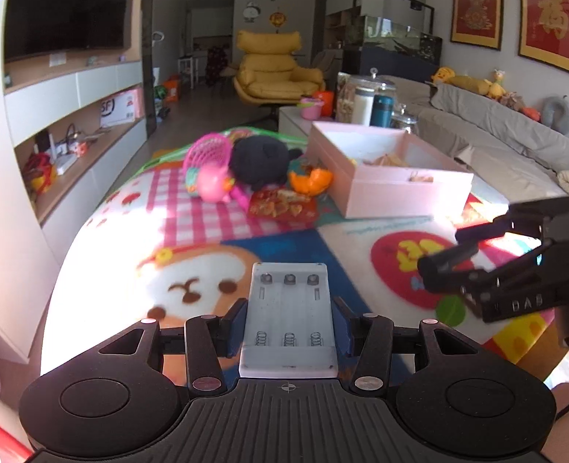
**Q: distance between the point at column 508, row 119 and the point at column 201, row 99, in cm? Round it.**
392cm

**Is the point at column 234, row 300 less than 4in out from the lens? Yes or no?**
No

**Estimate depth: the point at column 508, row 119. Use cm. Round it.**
143cm

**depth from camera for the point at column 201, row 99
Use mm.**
3730mm

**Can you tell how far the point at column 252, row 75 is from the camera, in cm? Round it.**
199cm

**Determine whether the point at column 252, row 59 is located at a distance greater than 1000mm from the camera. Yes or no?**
Yes

